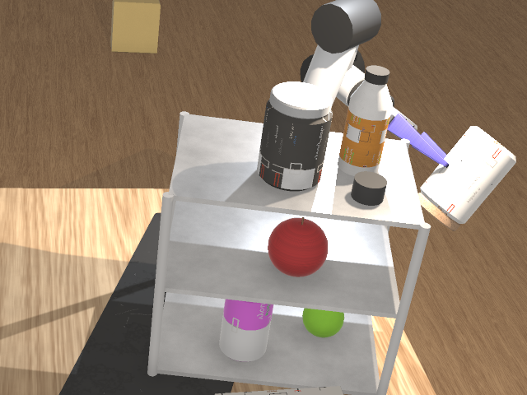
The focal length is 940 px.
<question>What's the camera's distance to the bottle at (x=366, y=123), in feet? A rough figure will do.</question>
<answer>Its depth is about 4ft.</answer>
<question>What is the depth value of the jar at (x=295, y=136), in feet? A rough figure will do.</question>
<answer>4ft, roughly.</answer>
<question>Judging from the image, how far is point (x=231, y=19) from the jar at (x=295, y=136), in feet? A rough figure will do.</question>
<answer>I'd say 10ft.</answer>
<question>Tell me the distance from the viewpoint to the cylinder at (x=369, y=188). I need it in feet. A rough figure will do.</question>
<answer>That's 4ft.</answer>
